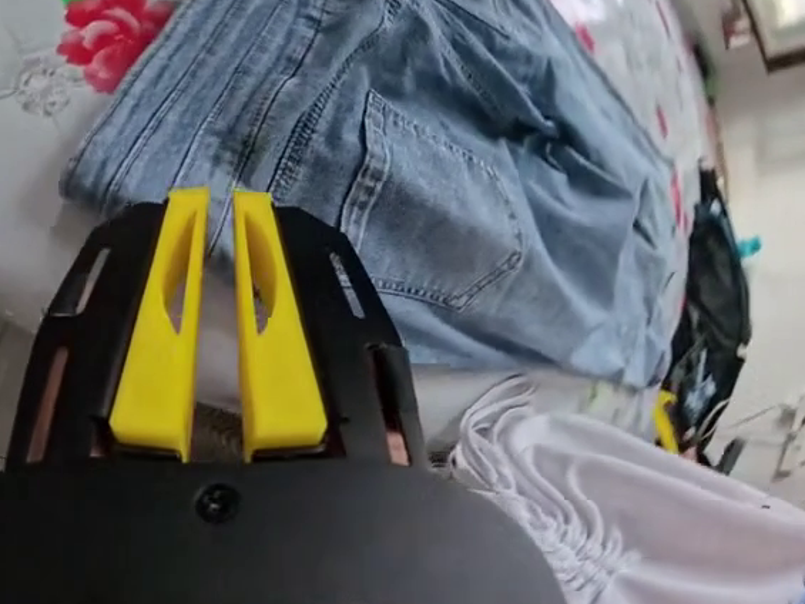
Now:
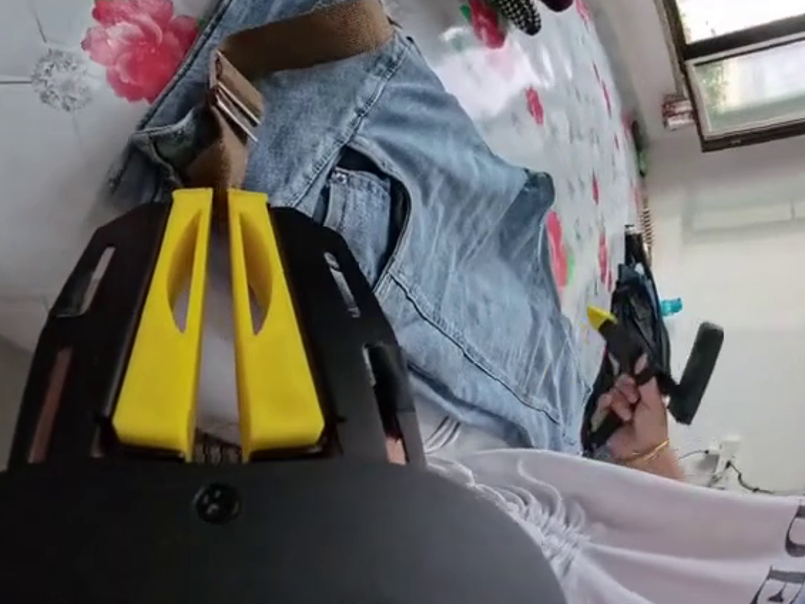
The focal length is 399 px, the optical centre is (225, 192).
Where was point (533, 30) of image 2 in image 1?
out of view
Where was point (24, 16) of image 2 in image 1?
[2, 35]
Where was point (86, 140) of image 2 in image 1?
[70, 140]
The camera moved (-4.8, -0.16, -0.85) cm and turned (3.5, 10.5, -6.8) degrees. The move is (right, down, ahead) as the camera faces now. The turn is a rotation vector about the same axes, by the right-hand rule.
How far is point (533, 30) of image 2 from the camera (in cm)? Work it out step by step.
In image 1: out of view, so can't triangulate
Depth by eye ≈ 52.7 cm
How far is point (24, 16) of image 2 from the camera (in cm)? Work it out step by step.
In image 1: (2, 35)
Lens distortion: too large to triangulate
Depth by eye ≈ 20.0 cm
